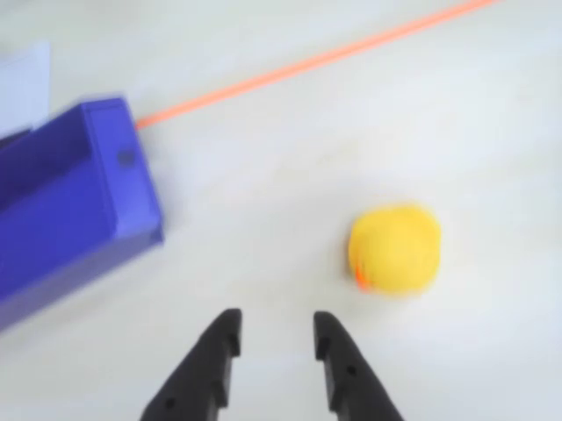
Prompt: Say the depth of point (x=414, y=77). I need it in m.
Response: Maybe 0.207 meters.

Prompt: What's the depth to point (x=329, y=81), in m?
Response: 0.221 meters or so.

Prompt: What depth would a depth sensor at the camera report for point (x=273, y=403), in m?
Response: I'd estimate 0.188 meters.

